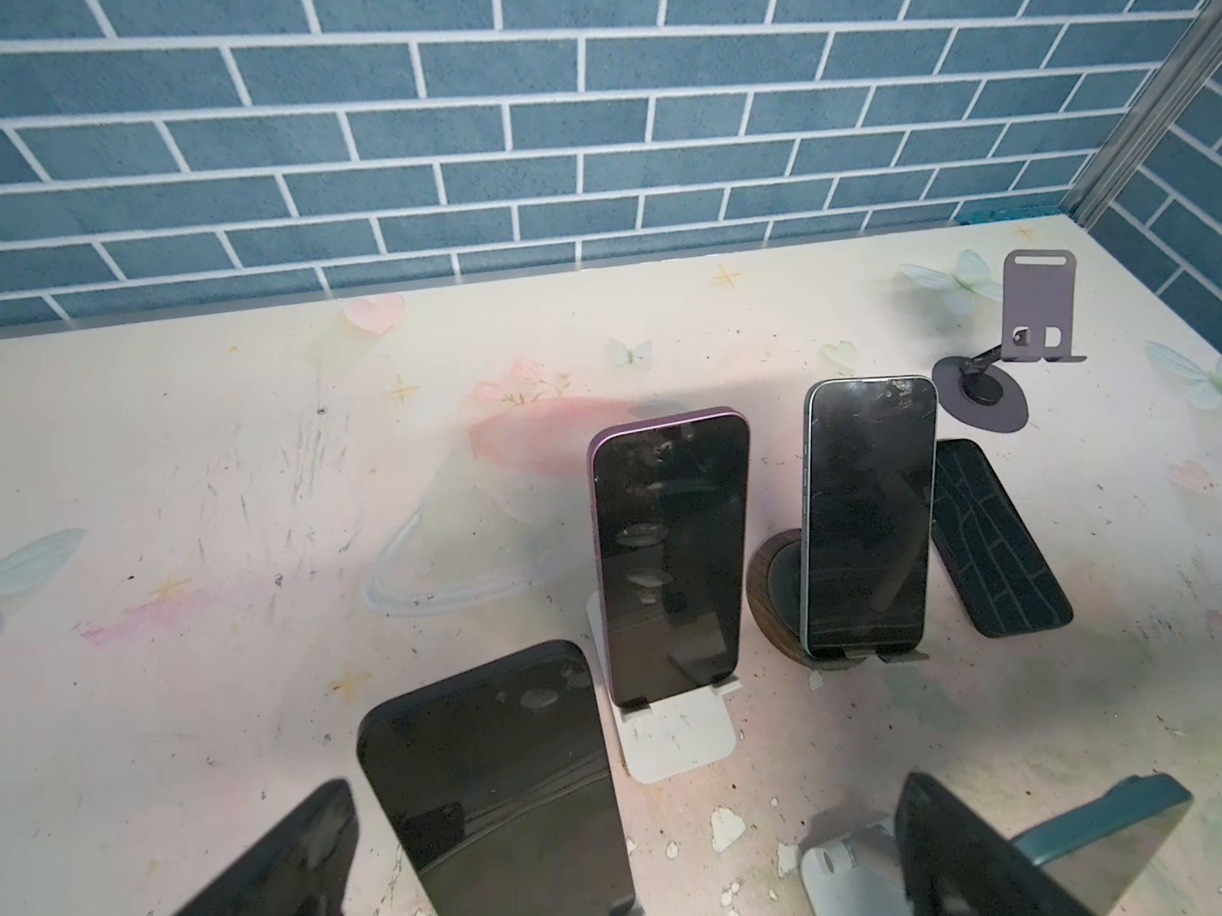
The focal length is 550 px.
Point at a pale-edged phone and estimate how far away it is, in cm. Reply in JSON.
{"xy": [866, 416], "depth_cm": 28.6}
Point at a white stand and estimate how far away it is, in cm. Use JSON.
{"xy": [677, 734], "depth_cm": 31.4}
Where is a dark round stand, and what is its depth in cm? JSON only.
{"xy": [775, 562], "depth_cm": 37.1}
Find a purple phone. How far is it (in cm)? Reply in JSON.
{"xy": [667, 467], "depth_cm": 22.8}
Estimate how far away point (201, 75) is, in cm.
37.9
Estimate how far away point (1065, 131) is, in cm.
58.5
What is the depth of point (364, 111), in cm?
41.8
